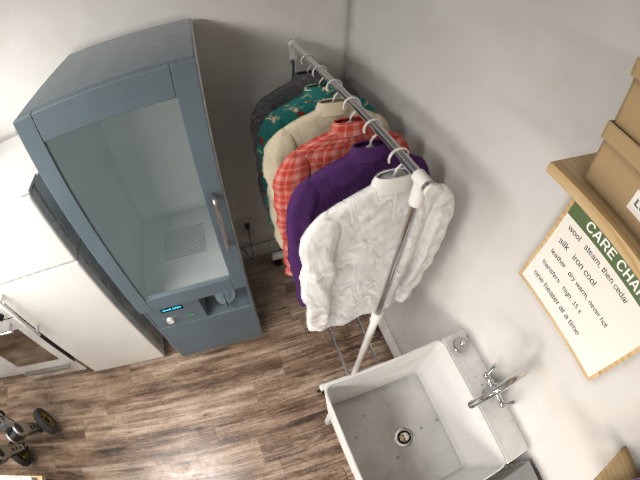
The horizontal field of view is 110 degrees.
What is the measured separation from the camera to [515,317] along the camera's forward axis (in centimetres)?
90.5

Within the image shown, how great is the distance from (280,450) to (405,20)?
213.6cm

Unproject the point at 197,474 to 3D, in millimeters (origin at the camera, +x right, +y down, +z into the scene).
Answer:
(-693, 1327, 1468)

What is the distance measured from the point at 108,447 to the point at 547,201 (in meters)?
2.465

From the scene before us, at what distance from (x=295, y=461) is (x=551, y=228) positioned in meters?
1.689

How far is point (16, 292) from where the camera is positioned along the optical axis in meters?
1.039

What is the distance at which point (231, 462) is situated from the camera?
153.6cm

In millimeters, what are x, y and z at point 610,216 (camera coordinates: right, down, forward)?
(421, -34, 353)

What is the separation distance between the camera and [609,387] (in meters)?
0.559

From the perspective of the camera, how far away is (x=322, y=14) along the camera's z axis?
1.312 meters

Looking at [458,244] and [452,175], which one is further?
[458,244]

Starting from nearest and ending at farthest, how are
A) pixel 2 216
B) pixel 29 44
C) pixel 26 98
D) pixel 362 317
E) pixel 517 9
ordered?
pixel 517 9, pixel 2 216, pixel 29 44, pixel 26 98, pixel 362 317

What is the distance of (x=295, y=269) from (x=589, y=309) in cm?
91.2

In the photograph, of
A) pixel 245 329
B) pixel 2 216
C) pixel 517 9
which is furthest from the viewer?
pixel 245 329

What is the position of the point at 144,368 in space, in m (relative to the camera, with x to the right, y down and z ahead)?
(-1.147, 0.840, 1.855)

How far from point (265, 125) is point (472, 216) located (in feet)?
2.578

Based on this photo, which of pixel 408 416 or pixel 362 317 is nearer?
pixel 408 416

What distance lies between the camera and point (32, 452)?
52.20 inches

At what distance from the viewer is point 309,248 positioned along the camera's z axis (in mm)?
850

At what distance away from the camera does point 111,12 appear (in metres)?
0.953

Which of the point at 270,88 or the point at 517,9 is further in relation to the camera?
the point at 270,88

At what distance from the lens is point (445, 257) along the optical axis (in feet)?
4.033

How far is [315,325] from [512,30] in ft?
3.813
